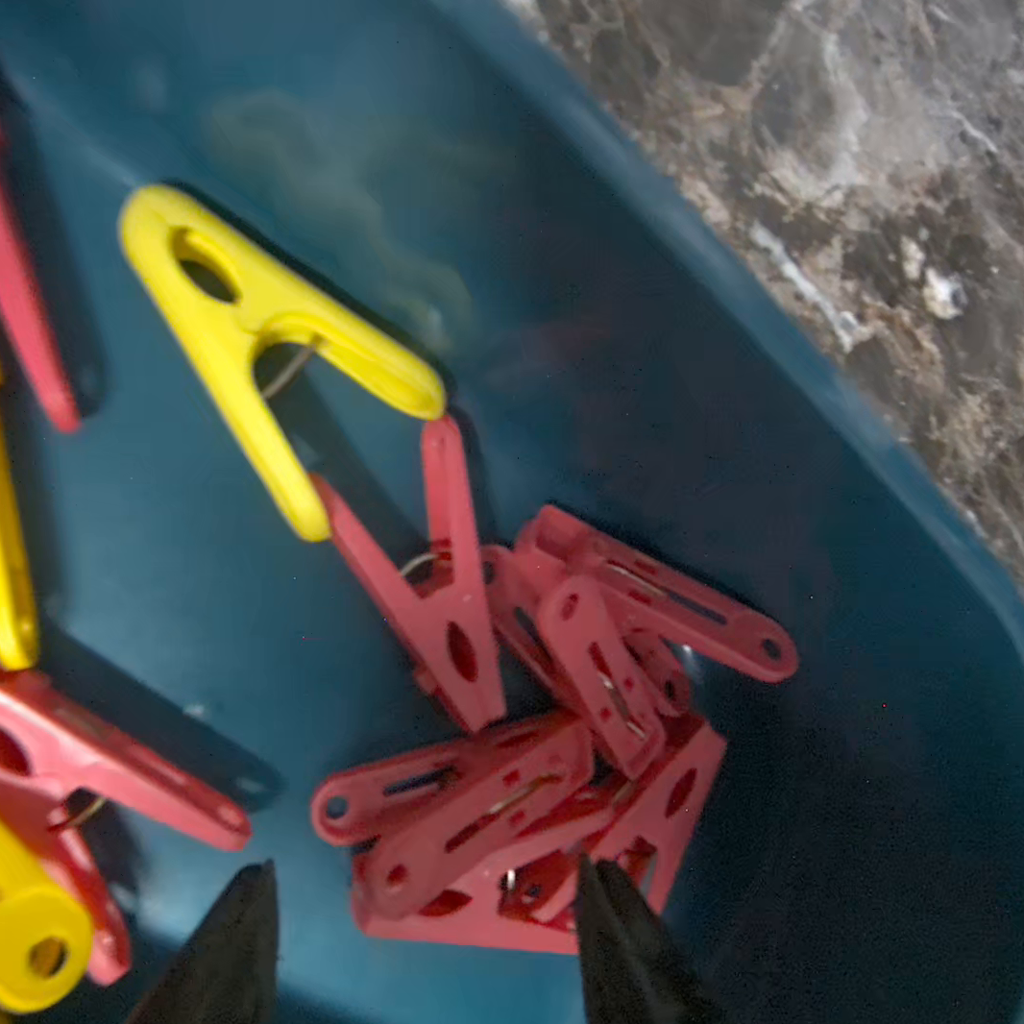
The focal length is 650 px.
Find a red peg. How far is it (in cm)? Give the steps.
Pixel: (661, 600)
Endpoints: (519, 533), (791, 674)
Span in pixels = √((791 - 519)² + (674 - 533)²) = 306 px
Physical span ≈ 5.9 cm
Distance from the camera = focal length · physical span / span in pixels = 650 · 5.9 / 306 = 12.5 cm
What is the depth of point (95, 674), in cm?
11.2
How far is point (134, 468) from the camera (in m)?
0.11
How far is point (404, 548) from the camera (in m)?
0.13
